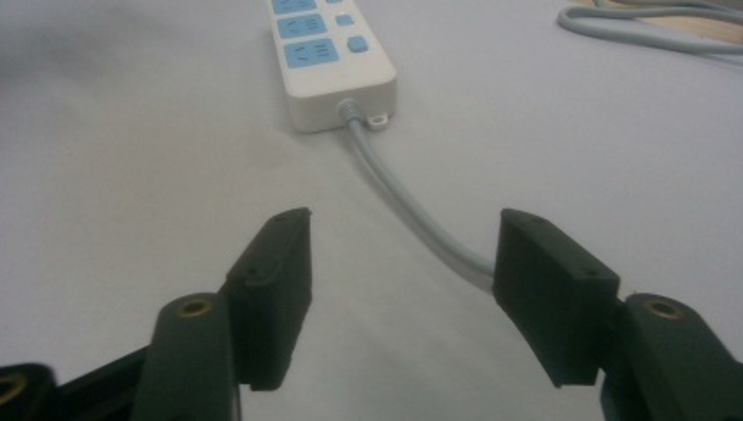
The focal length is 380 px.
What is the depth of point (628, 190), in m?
0.214
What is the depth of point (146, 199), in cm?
21.9
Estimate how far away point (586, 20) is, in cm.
34.3
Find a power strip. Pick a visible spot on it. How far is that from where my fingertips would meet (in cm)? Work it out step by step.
Where the fingertips would meet: at (400, 232), depth ≈ 11.2 cm
Power strip: at (333, 60), depth ≈ 25.2 cm
Forward = object depth − fingertip depth = 25.2 − 11.2 = 14.0 cm
Right of the fingertips ≈ -3.3 cm
Down from the fingertips ≈ -10.6 cm
Straight-line distance = √(forward² + right² + down²) = √(14.0² + (-3.3)² + (-10.6)²) = 17.9 cm
